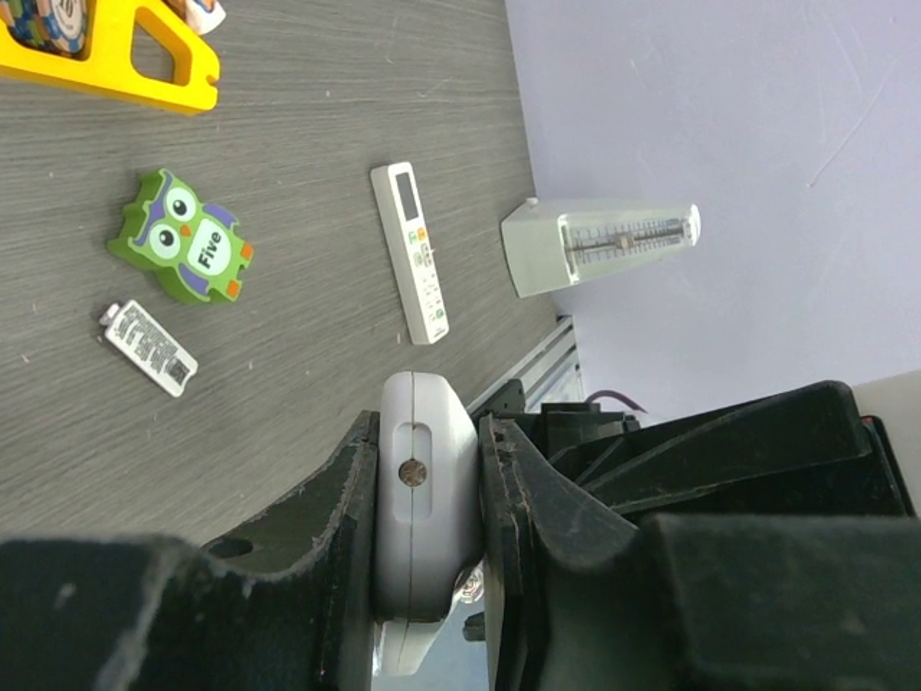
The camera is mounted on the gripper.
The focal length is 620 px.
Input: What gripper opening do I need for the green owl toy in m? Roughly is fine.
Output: To grasp the green owl toy, the gripper must open about 0.07 m.
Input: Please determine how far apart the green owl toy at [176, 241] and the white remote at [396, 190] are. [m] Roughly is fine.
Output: Straight-line distance, the green owl toy at [176, 241] to the white remote at [396, 190]: 0.21 m.
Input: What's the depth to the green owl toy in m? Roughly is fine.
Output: From the lens, the green owl toy is about 0.32 m away.
